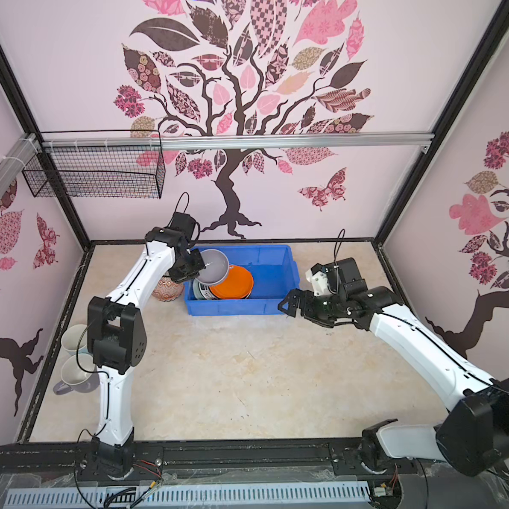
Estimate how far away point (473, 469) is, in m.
0.422
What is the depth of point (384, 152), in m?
1.017
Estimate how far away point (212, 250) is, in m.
0.948
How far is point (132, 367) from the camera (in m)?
0.583
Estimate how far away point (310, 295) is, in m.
0.736
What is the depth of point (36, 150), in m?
0.886
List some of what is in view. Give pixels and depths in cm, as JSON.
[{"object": "black wire basket", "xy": [50, 172], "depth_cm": 97.7}]
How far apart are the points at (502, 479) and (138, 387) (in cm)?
93.0
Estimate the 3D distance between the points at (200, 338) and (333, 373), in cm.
40.4
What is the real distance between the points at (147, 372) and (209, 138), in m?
0.727
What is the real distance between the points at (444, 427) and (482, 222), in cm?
60.2
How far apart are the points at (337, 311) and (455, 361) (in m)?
0.237
